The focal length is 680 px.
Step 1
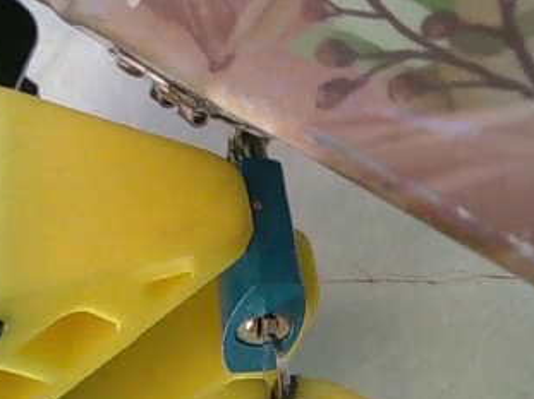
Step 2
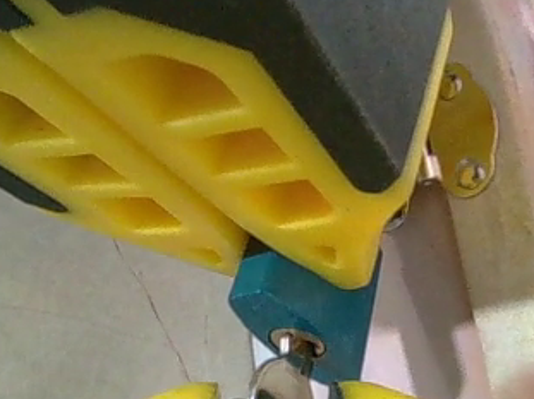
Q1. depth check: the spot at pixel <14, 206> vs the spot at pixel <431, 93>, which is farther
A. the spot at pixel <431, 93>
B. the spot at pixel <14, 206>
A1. B

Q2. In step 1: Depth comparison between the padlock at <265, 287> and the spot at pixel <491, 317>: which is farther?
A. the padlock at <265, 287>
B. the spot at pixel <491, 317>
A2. B

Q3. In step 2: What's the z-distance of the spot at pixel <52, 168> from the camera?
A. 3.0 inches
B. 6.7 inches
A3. A

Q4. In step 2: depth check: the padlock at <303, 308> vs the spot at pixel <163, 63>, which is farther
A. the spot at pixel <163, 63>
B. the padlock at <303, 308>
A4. B

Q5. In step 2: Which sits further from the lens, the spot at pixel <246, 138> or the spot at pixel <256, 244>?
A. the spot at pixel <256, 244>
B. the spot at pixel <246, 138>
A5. A

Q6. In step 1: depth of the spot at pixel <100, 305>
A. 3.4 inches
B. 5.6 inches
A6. A

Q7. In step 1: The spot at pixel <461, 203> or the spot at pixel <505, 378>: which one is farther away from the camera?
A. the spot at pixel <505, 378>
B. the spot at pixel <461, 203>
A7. A

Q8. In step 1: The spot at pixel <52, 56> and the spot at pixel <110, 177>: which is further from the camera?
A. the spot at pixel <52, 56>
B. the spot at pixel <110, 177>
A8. A

